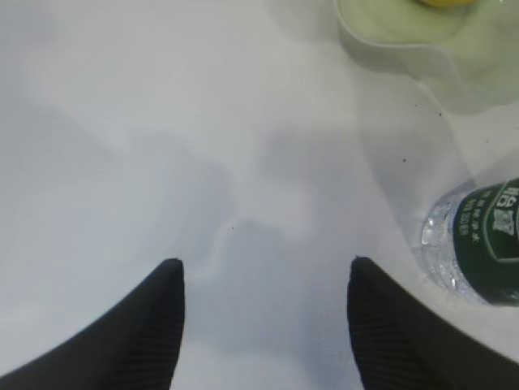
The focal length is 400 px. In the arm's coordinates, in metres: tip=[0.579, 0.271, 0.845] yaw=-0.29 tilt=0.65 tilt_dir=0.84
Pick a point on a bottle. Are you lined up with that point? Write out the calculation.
Bottle: pixel (469, 231)
Where the gripper would land if lowered straight down: (214, 279)
Error right in the picture ≈ 0.110 m
Error up in the picture ≈ 0.023 m
Picture right, in the arm's axes = (cos(yaw), sin(yaw)) = (cos(-0.29), sin(-0.29)) = (0.958, -0.286)
Picture up, in the arm's axes = (-sin(yaw), cos(yaw)) = (0.286, 0.958)
Move = error right · picture right + error up · picture up = 0.110 · (0.958, -0.286) + 0.023 · (0.286, 0.958) = (0.112, -0.009) m
Goal = tip + move = (0.579, 0.271) + (0.112, -0.009) = (0.691, 0.262) m
Length of the move = √(0.112² + (-0.009)²) = 0.112 m
Lined up (within 0.02 m)? 0.112 ≥ 0.02, so no
